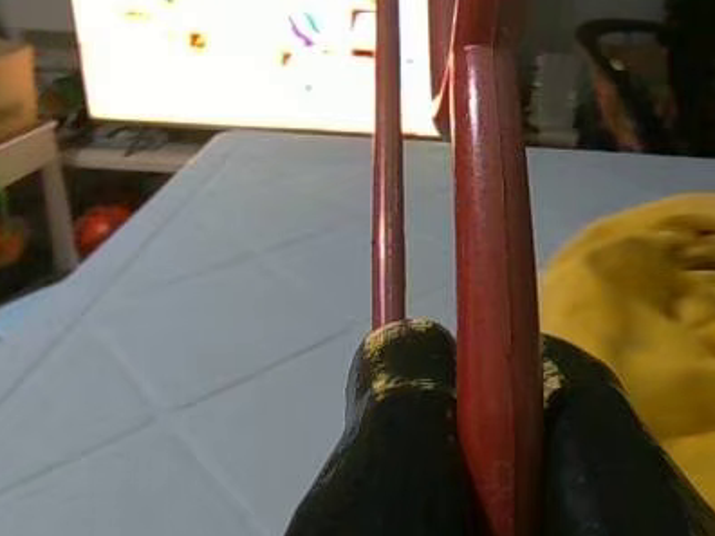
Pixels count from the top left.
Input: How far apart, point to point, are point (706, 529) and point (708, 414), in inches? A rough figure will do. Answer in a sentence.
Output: Going straight from point (706, 529) to point (708, 414) covers 8 in.
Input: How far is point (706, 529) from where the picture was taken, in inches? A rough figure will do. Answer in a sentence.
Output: The distance from the camera to point (706, 529) is 2 in.
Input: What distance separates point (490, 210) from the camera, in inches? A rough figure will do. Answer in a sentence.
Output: From the lens, point (490, 210) is about 3 in away.
